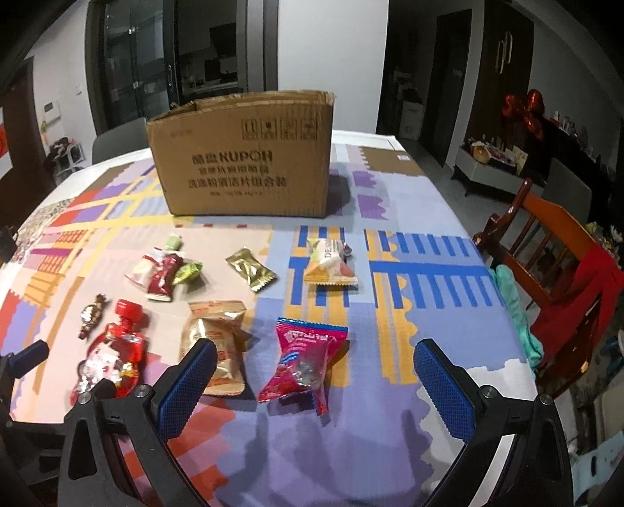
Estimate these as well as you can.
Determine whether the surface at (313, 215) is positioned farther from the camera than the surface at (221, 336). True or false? true
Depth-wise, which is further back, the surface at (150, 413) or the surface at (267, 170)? surface at (267, 170)
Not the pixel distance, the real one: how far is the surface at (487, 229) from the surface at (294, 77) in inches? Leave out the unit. 49.6
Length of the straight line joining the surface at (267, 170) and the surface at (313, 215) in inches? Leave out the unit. 3.3
